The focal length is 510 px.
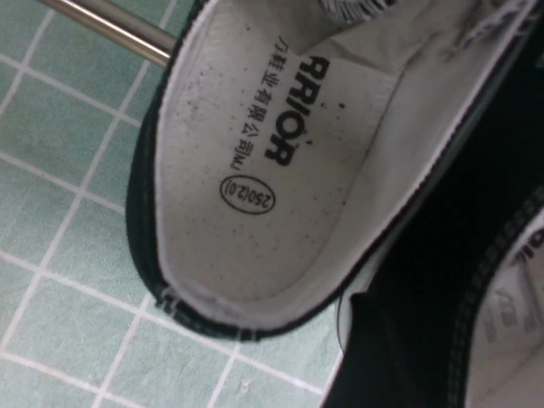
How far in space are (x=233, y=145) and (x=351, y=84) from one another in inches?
1.66

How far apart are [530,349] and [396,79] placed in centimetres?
9.7

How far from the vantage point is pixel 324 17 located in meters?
0.16

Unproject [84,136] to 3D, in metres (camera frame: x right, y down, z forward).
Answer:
(-0.087, -0.032, 0.238)

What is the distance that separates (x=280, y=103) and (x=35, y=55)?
0.14 metres

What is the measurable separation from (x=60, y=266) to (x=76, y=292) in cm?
1.4

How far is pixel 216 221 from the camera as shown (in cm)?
15.4

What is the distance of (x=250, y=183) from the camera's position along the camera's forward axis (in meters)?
0.16

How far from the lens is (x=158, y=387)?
0.24m

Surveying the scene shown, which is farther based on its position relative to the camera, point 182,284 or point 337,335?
point 337,335

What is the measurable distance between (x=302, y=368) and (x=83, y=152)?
14.6cm

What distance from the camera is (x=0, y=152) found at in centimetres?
23.2

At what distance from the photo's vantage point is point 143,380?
9.36 inches

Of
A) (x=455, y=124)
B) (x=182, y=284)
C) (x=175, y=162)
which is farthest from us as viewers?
(x=175, y=162)

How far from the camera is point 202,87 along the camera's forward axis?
15.1 cm

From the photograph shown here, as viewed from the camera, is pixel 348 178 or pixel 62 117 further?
pixel 62 117

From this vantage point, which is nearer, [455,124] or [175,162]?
[455,124]

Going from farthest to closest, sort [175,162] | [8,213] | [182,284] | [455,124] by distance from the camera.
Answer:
1. [8,213]
2. [175,162]
3. [455,124]
4. [182,284]

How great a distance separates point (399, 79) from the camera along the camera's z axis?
16.2 cm

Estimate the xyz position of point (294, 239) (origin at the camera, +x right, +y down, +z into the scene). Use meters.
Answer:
(0.007, 0.011, 0.158)

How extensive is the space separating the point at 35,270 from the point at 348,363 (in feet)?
0.62

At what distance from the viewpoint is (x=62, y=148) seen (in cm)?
23.6

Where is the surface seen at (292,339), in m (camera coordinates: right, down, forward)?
(0.010, 0.066, 0.249)
